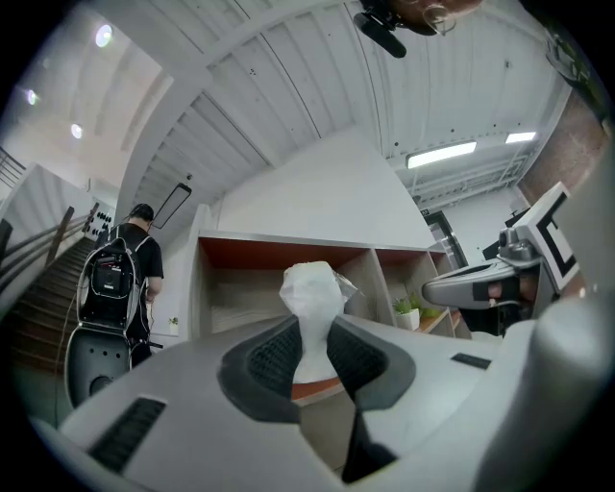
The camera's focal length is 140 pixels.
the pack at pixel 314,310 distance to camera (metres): 0.10
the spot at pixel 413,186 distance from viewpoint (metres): 2.06
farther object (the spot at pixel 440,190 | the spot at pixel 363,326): spot at pixel 440,190
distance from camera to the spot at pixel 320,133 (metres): 1.38
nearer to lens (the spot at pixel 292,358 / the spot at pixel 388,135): spot at pixel 292,358
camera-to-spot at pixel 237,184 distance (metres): 1.78
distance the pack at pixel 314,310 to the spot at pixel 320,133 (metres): 1.82
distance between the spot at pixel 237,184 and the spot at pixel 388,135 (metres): 2.08
